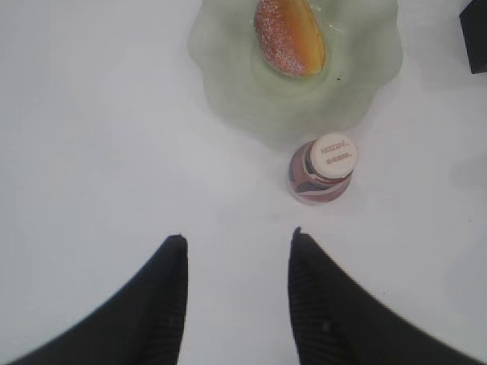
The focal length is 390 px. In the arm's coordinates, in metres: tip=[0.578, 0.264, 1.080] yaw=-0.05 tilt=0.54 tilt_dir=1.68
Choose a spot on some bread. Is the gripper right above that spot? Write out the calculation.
Bread: pixel (289, 37)
Where the gripper would land: (259, 237)
Gap right in the picture ≈ 0.031 m
Gap up in the picture ≈ 0.201 m
Picture right, in the arm's axes = (cos(yaw), sin(yaw)) = (cos(-0.05), sin(-0.05)) = (0.999, -0.050)
Picture up, in the arm's axes = (-sin(yaw), cos(yaw)) = (0.050, 0.999)
Move = gap right · picture right + gap up · picture up = 0.031 · (0.999, -0.050) + 0.201 · (0.050, 0.999) = (0.041, 0.199) m
Target = tip + move = (0.578, 0.264) + (0.041, 0.199) = (0.619, 0.463) m
Length of the move = √(0.041² + 0.199²) = 0.203 m
Lined up (within 0.02 m)? 0.203 ≥ 0.02, so no
